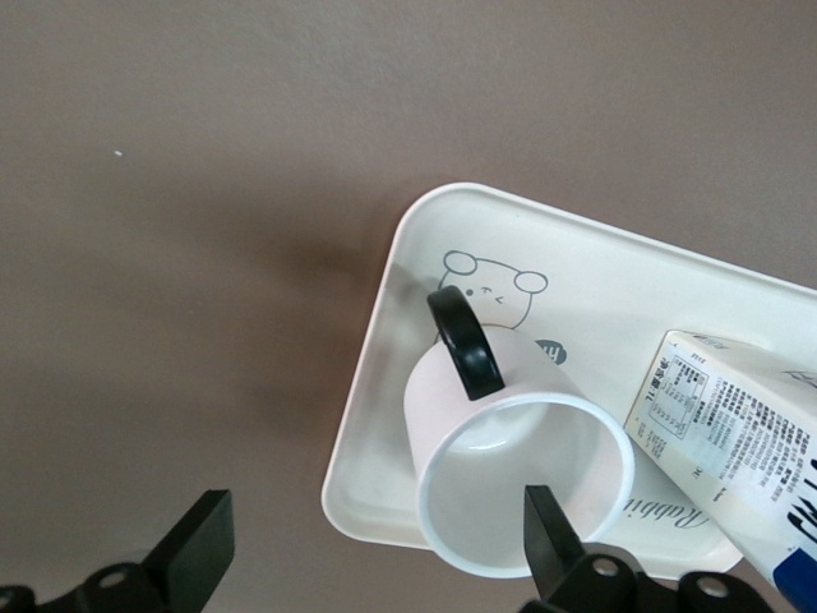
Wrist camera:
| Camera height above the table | 24.8 cm |
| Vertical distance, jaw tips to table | 11.4 cm |
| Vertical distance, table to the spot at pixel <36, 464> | 0.0 cm |
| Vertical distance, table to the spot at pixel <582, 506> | 7.3 cm |
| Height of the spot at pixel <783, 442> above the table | 9.0 cm |
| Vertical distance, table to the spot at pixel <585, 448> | 5.7 cm |
